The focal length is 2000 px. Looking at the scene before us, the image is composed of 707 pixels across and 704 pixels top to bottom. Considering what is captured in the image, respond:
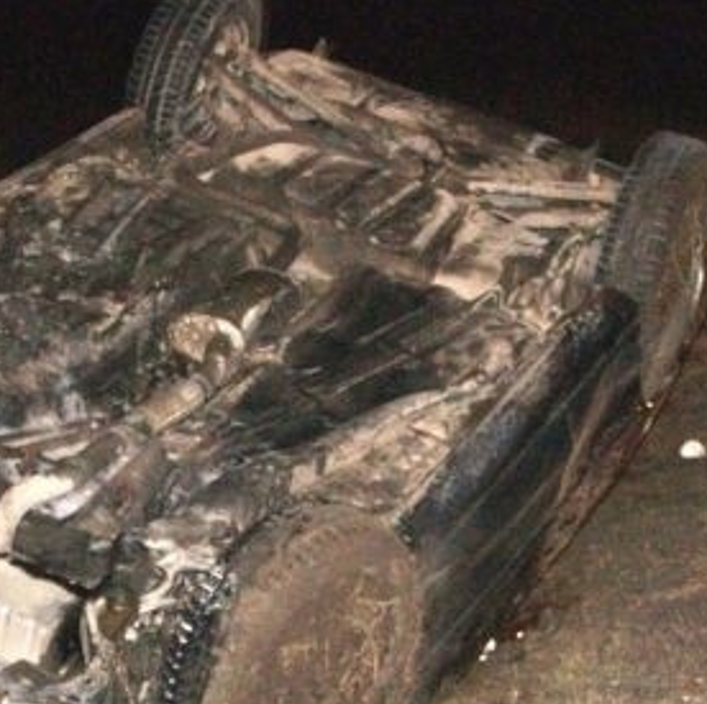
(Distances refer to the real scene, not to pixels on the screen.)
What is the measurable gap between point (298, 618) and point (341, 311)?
4.33 ft

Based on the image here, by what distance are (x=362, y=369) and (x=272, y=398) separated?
25cm

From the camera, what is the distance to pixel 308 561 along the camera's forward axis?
402 cm

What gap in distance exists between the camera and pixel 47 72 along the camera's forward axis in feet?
108

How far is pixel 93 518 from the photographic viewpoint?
167 inches

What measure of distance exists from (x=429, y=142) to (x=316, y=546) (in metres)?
2.25

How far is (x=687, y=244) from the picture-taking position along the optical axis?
5.59 metres

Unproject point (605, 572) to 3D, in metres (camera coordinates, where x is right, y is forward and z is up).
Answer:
(0.81, 6.40, -0.71)

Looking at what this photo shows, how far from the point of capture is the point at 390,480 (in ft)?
14.8

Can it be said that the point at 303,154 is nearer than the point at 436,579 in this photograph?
No

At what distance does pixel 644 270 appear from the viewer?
5284 mm

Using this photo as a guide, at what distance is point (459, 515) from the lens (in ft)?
15.1

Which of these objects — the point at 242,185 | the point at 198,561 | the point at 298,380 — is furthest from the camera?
the point at 242,185

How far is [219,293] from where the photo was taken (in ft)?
17.2

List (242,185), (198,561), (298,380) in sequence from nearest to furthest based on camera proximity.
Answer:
(198,561), (298,380), (242,185)

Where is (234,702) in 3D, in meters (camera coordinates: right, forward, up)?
(-0.23, 3.91, -0.68)

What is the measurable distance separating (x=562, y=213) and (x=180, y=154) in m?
1.12

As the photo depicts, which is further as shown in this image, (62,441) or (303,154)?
(303,154)

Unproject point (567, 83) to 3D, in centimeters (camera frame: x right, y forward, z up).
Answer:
(373, 3472, 470)

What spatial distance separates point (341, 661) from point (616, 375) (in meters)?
1.40

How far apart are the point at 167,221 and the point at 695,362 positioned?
14.7 ft

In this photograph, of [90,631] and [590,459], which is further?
[590,459]

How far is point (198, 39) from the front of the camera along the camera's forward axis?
5899 millimetres
